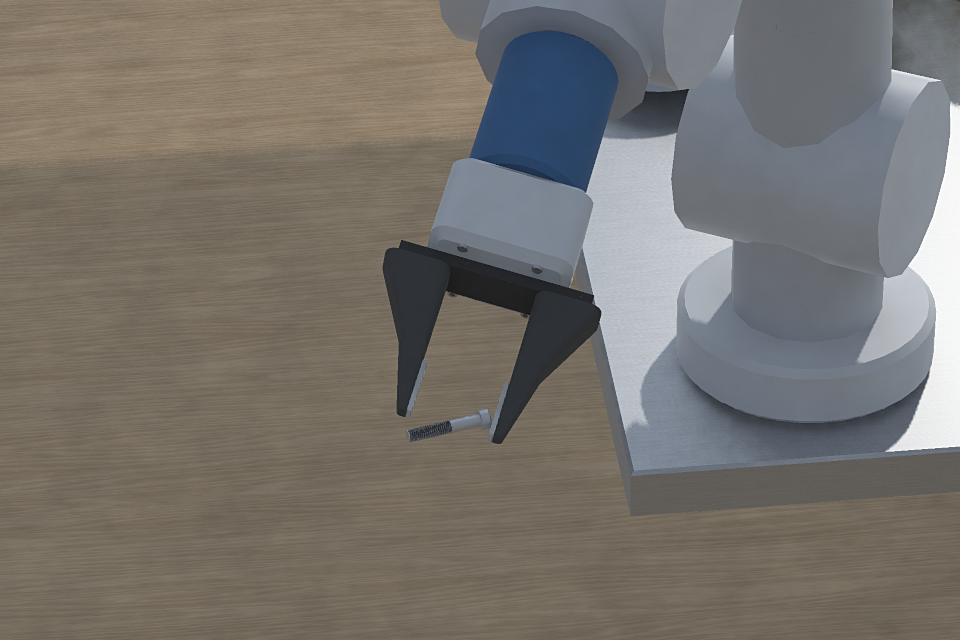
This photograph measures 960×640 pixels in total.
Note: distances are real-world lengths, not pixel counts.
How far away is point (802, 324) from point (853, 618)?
1.036m

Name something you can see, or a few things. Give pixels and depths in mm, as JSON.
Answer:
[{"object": "bolt", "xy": [451, 426], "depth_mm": 1640}]

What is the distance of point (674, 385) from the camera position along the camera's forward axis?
2.063 meters

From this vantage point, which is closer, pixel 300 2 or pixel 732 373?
pixel 732 373

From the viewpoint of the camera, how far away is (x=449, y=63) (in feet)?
12.341

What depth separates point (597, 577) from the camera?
3.078m

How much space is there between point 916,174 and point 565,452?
1.250m

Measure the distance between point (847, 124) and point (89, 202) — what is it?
1.695 meters

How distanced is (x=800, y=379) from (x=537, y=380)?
38.4 centimetres

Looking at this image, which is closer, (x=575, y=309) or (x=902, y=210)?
(x=575, y=309)

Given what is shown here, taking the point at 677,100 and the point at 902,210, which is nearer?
the point at 902,210

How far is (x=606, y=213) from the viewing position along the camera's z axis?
2207mm

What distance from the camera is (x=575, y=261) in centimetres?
167.7

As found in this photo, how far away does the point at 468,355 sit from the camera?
3.342m

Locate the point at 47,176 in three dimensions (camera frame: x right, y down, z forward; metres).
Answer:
(-0.408, -0.135, 3.599)

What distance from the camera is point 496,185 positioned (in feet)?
5.535

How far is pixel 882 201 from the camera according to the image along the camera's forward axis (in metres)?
1.950

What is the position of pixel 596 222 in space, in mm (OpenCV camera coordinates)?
(67, -56, 2199)
